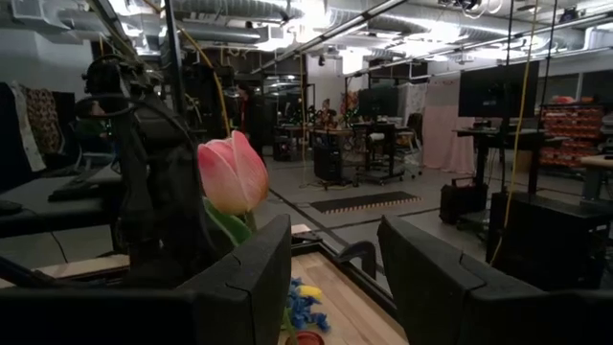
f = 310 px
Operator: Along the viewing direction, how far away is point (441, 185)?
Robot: 4.36 m.
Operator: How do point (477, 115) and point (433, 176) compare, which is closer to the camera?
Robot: Point (477, 115).
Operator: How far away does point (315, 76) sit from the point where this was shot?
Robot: 5.33 m.
